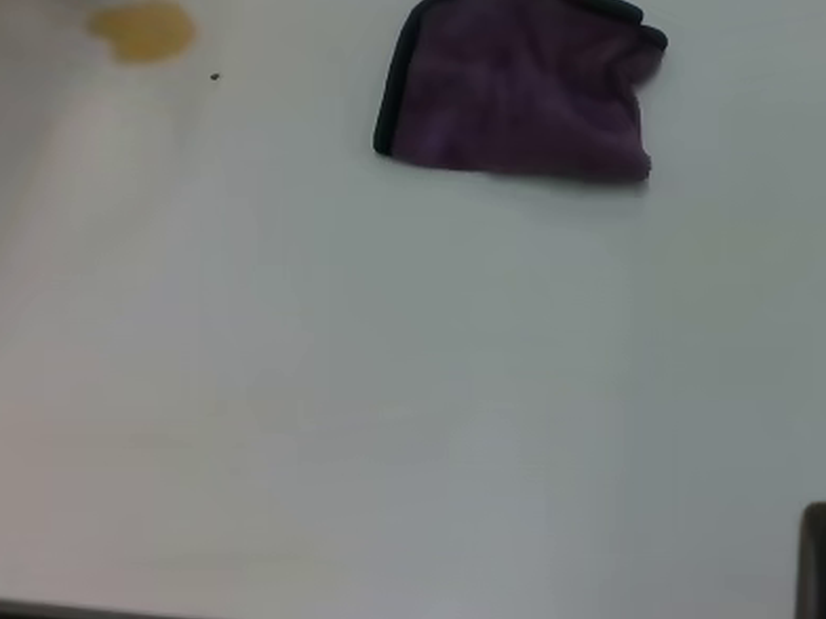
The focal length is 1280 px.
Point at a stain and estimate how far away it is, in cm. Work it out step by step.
Position in the image: (150, 30)
Edge pixels: (107, 41), (193, 21)
Apparent size = √((193 - 107)² + (41 - 21)²) = 88 px
Physical size ≈ 3.9 cm
Distance = focal length · physical size / apparent size = 1280 · 3.9 / 88 = 56.7 cm
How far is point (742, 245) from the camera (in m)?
0.549
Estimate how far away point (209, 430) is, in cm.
49.4
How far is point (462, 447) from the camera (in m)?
0.496
